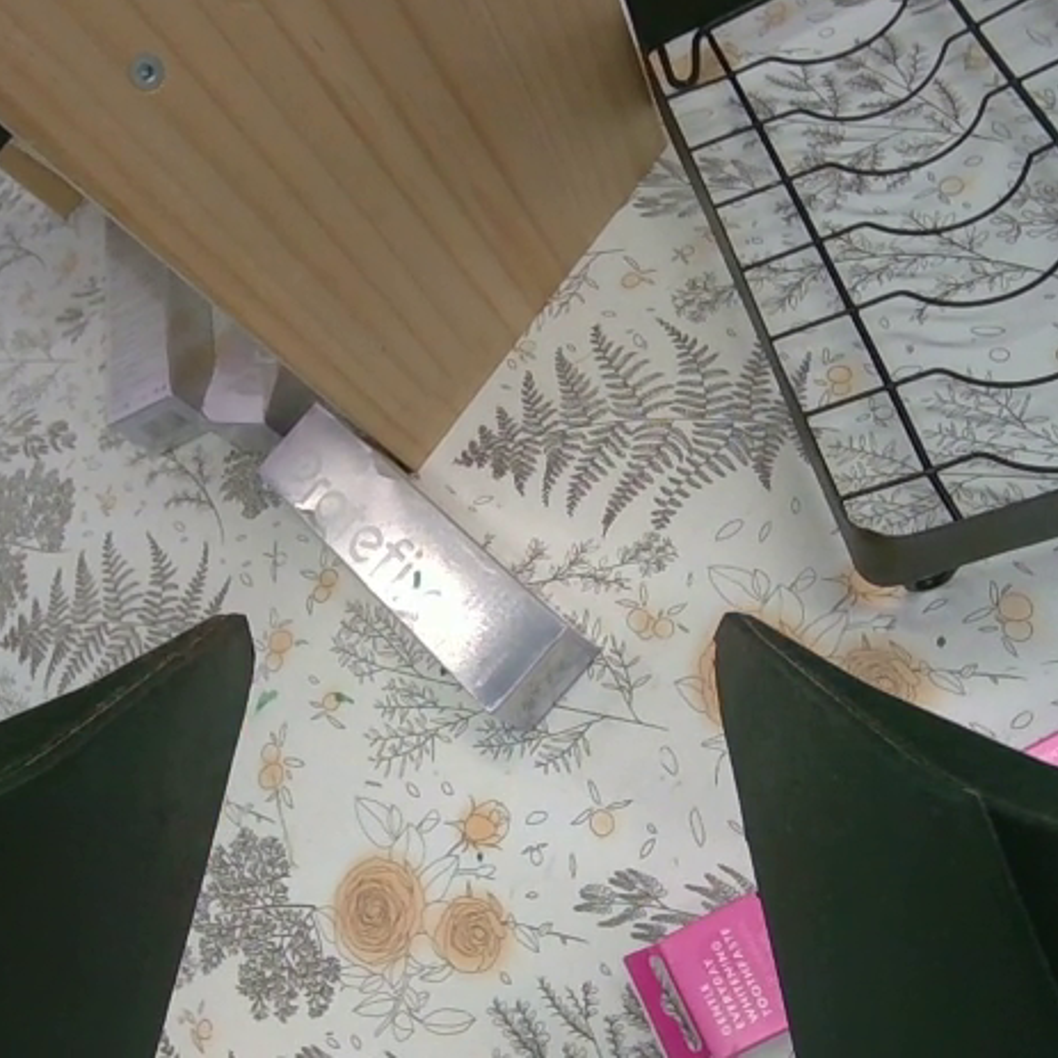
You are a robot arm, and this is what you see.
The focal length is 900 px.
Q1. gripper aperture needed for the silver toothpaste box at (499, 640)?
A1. Somewhere near 4.0 cm.

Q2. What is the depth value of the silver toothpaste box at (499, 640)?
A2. Its depth is about 32.9 cm.

